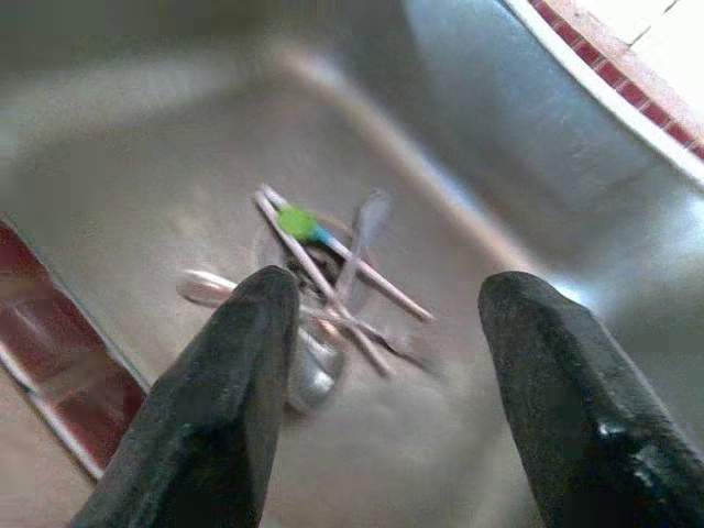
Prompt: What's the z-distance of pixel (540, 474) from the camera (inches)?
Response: 2.9

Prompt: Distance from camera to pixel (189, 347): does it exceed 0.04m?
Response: Yes.

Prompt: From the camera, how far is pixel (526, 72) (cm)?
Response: 30.1

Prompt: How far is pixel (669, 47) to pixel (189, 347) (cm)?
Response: 40.0

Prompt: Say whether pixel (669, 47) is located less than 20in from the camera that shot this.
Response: Yes.

